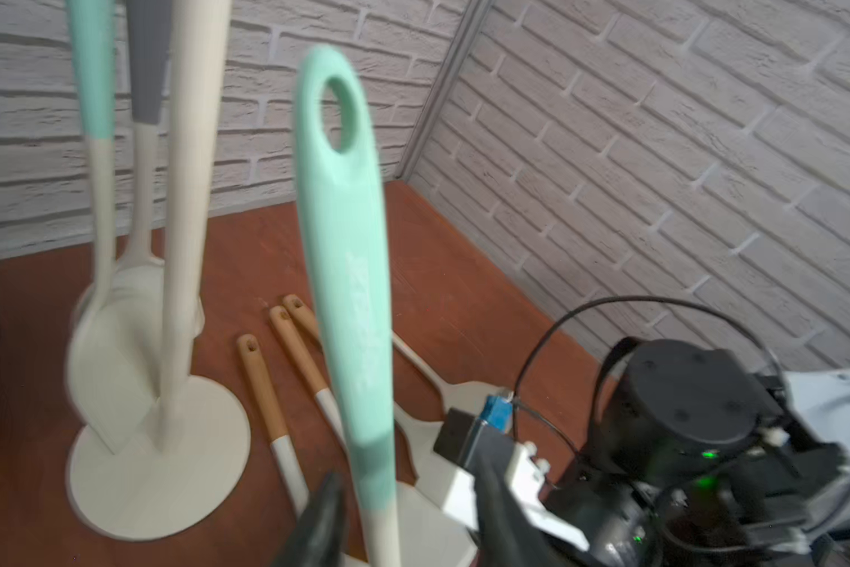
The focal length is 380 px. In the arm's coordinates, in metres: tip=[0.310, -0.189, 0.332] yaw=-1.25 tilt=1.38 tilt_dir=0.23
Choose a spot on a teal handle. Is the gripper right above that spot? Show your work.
Teal handle: pixel (97, 81)
Where the gripper would land: (385, 507)
Offset right in the picture ≈ -0.138 m
Offset up in the picture ≈ 0.118 m
Picture right, in the arm's axes = (cos(yaw), sin(yaw)) = (cos(-1.25), sin(-1.25)) = (0.315, -0.949)
Picture up, in the arm's axes = (-sin(yaw), cos(yaw)) = (0.949, 0.315)
Move = offset right · picture right + offset up · picture up = -0.138 · (0.315, -0.949) + 0.118 · (0.949, 0.315) = (0.069, 0.168) m
New position = tip + move = (0.310, -0.189) + (0.069, 0.168) = (0.379, -0.021) m
Length of the move = √(0.069² + 0.168²) = 0.182 m
Lined up (within 0.02 m)? 0.182 ≥ 0.02, so no
